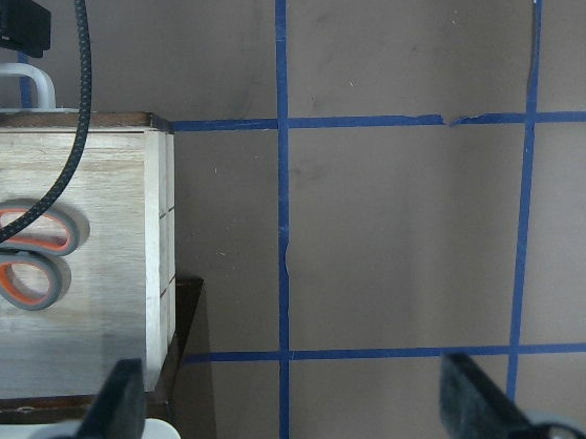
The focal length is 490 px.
**Question:** Say whether the scissors is left of the gripper.
A) Yes
B) No
**Answer:** A

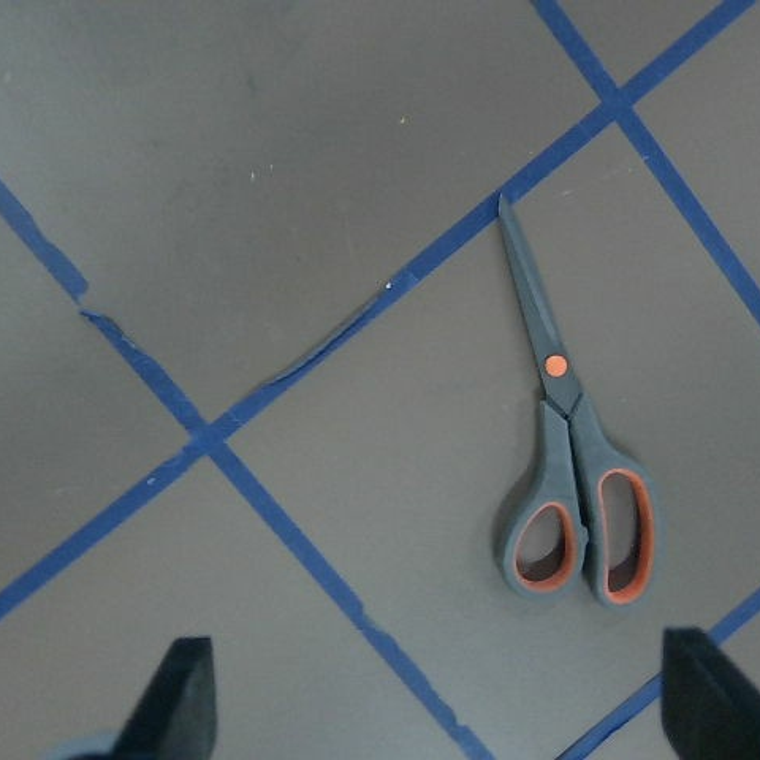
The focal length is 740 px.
**Question:** Say whether the scissors is left of the gripper.
A) No
B) Yes
**Answer:** A

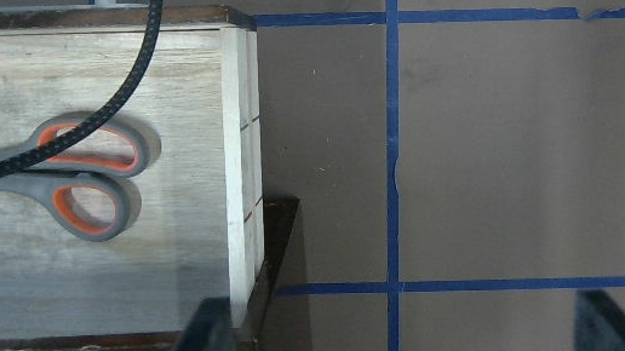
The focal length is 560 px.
**Question:** Say whether the scissors is left of the gripper.
A) No
B) Yes
**Answer:** B

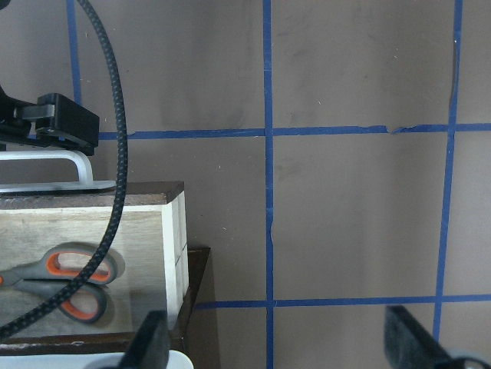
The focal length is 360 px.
**Question:** Say whether the scissors is left of the gripper.
A) No
B) Yes
**Answer:** B

